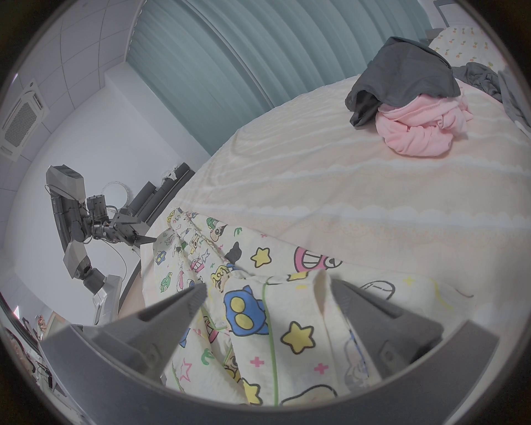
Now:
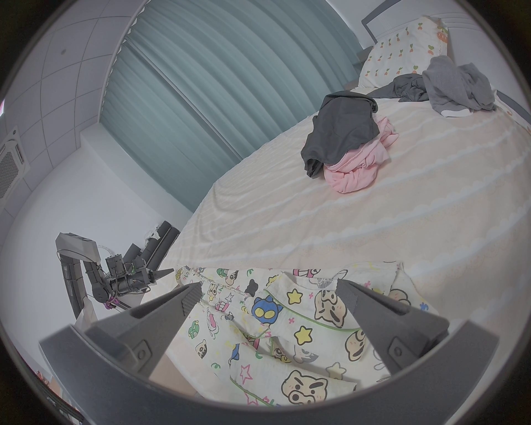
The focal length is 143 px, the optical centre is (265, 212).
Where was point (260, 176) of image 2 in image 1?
[288, 122]
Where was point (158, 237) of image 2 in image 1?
[174, 178]
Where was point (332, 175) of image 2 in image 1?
[390, 124]
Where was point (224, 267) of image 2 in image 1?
[216, 217]
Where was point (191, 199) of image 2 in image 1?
[213, 142]
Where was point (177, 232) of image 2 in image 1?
[193, 174]
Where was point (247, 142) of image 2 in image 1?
[285, 92]
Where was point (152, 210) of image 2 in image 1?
[173, 151]
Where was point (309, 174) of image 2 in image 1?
[353, 122]
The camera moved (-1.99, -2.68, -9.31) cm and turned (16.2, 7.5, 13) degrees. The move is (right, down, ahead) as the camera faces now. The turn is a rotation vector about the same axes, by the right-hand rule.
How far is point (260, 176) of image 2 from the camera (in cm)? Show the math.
Match in image 1: (288, 122)
Lens distortion: too large to triangulate
Estimated depth ≈ 67.4 cm
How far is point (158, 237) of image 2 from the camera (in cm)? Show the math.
Match in image 1: (174, 178)
Lens distortion: too large to triangulate
Estimated depth ≈ 199.1 cm
